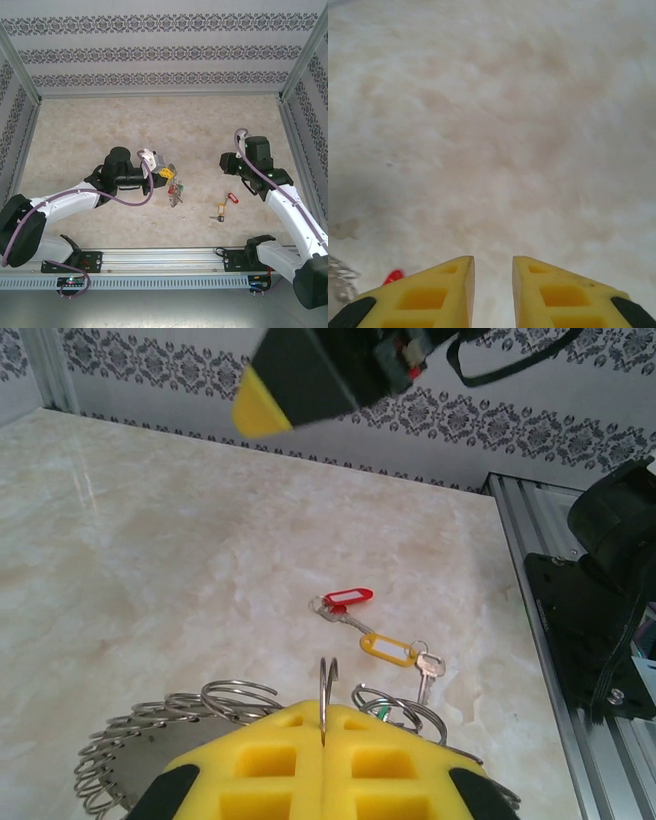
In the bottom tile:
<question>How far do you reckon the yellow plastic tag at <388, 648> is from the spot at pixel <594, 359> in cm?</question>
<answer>48.2 centimeters</answer>
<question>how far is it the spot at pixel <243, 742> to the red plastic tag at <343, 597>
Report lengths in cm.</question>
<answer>31.0 centimeters</answer>
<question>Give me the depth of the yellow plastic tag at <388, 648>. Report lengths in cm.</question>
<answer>34.5 centimeters</answer>
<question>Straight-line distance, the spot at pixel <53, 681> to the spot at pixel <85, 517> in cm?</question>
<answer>21.2 centimeters</answer>
